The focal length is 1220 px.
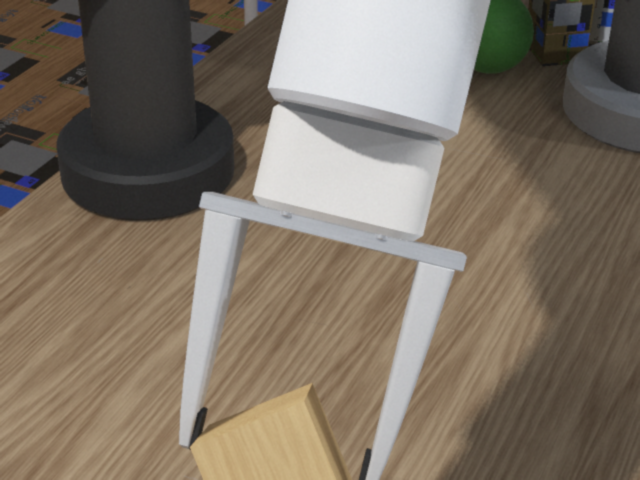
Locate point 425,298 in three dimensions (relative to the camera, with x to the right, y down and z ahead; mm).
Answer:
(36, 20, 418)

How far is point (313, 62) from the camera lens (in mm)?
405

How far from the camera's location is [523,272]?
778 mm

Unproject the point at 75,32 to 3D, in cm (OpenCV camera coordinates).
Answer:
(-56.5, -47.9, 282.8)

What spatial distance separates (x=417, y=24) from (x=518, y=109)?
56.7 centimetres

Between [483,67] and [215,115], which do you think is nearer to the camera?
[215,115]

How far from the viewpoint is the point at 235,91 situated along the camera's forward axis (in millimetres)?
973

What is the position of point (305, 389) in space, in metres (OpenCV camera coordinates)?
(-0.005, 0.055, 0.449)

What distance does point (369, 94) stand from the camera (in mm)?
400

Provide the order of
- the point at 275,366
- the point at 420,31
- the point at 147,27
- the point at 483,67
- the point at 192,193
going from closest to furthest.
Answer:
the point at 420,31
the point at 275,366
the point at 147,27
the point at 192,193
the point at 483,67

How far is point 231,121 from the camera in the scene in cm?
93.3

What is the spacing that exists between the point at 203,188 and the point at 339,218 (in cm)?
41.1

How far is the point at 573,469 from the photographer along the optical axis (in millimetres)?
638

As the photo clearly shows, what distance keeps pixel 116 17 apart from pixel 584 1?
0.410m

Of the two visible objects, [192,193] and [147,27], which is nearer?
[147,27]

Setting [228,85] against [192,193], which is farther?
[228,85]

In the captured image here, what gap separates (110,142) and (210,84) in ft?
0.595

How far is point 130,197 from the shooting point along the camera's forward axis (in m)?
0.807

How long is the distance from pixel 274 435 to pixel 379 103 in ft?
0.388

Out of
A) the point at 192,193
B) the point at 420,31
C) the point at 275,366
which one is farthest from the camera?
the point at 192,193

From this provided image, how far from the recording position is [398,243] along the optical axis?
424 mm

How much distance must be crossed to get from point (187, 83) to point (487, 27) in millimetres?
270

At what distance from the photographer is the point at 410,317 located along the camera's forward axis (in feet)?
1.376
